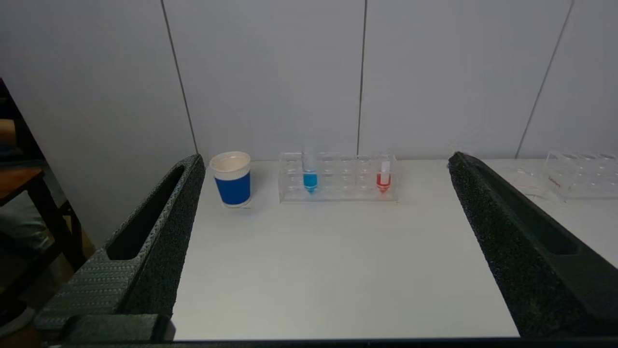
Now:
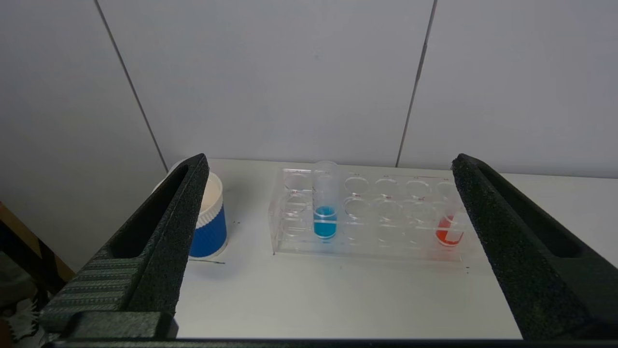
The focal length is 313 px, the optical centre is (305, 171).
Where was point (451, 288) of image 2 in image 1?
[388, 211]
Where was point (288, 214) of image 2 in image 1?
[288, 176]
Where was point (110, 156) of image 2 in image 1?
[159, 163]
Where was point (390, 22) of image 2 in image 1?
[340, 65]
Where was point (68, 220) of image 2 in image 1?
[114, 223]
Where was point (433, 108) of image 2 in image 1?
[373, 114]
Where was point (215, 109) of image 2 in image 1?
[237, 123]
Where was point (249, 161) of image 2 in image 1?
[259, 159]
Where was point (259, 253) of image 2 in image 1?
[270, 203]
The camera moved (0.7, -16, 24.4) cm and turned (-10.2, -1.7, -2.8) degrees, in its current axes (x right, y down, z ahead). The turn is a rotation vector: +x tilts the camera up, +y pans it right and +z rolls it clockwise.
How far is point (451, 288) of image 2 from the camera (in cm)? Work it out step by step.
Match in image 1: (388, 211)
Lens distortion: small
Corrected for the turn = (388, 211) rotated by (10.2, 1.7, 2.8) degrees = (397, 159)
Parallax in y = 159 - 288 = -129 px
Pixels from centre = 159 - 171 = -12 px
Depth = (focal length × move down - pixels from centre × move ahead) / parallax = (313 × (-16) - (-12) × 24.4) / (-129) = (-5008 - (-292.8)) / (-129) = -4715.2 / (-129) = 36.6 cm
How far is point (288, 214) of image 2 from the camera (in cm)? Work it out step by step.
Match in image 1: (288, 176)
Lens distortion: small
Corrected for the turn = (288, 176) rotated by (10.2, 1.7, 2.8) degrees = (298, 119)
Parallax in y = 119 - 214 = -95 px
Pixels from centre = 119 - 171 = -52 px
Depth = (focal length × move down - pixels from centre × move ahead) / parallax = (313 × (-16) - (-52) × 24.4) / (-95) = (-5008 - (-1268.8)) / (-95) = -3739.2 / (-95) = 39.4 cm
